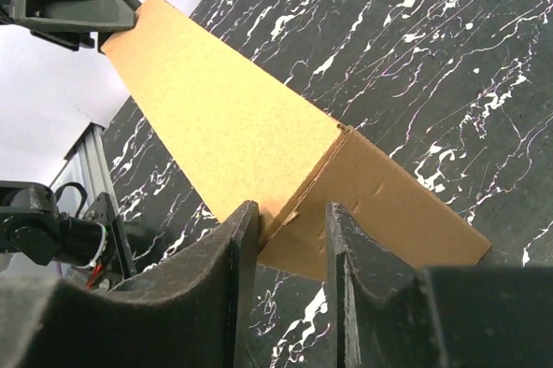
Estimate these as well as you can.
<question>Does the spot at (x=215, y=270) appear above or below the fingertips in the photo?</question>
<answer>below</answer>
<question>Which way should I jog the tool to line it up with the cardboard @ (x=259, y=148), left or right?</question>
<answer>left</answer>
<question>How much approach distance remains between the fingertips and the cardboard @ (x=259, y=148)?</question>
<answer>3 cm</answer>
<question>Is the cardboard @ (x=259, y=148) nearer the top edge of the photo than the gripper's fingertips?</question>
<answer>yes</answer>
